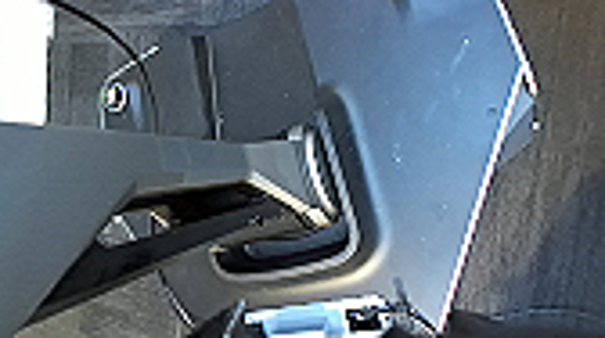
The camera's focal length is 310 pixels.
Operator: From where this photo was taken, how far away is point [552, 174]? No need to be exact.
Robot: 595 mm
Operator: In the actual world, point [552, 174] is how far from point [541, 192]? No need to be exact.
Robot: 39 mm
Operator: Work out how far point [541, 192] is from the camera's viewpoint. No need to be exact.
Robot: 599 mm
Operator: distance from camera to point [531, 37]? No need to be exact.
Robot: 612 mm
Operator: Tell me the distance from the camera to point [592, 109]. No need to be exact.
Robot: 582 mm
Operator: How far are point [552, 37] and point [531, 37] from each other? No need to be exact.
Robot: 36 mm
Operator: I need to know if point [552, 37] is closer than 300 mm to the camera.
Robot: Nope
